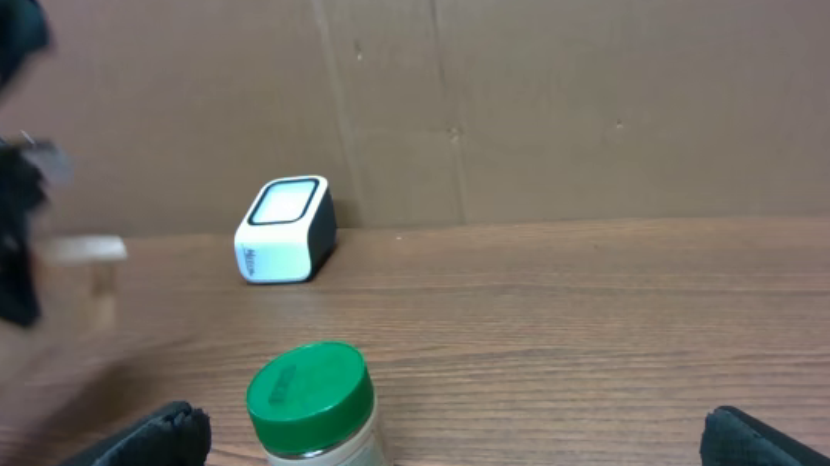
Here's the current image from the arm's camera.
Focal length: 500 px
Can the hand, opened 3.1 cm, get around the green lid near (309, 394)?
no
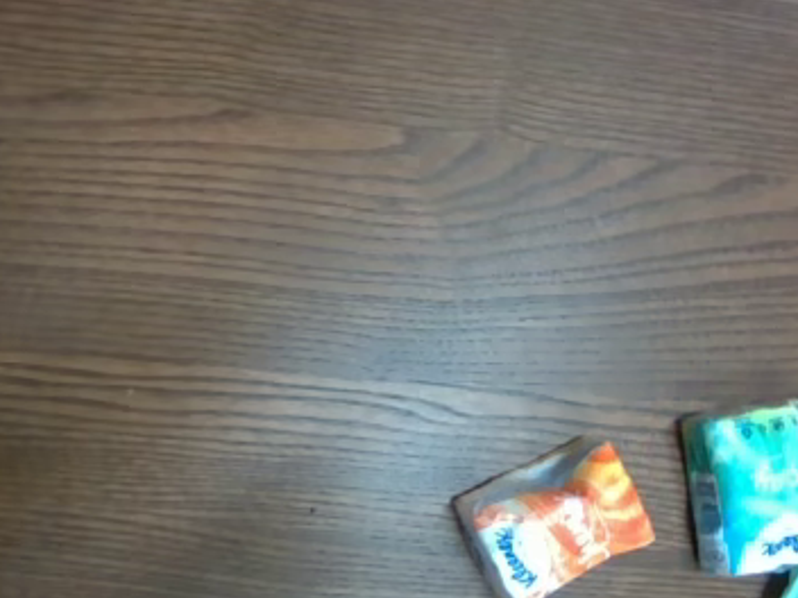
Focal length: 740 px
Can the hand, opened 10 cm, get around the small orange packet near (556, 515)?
yes
